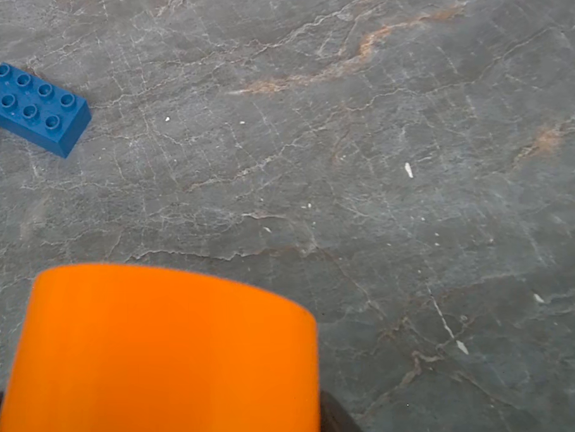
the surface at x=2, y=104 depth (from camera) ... 207 millimetres
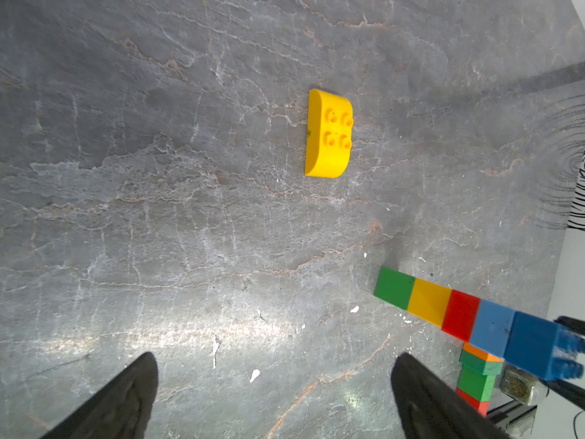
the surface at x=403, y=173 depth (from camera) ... 274 millimetres
